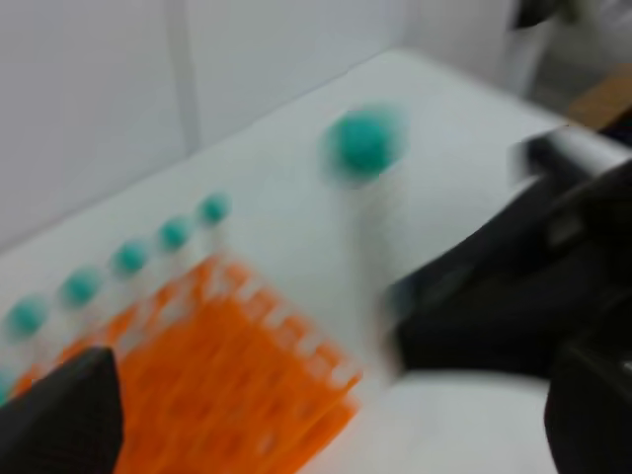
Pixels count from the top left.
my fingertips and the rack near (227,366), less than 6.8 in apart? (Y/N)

N

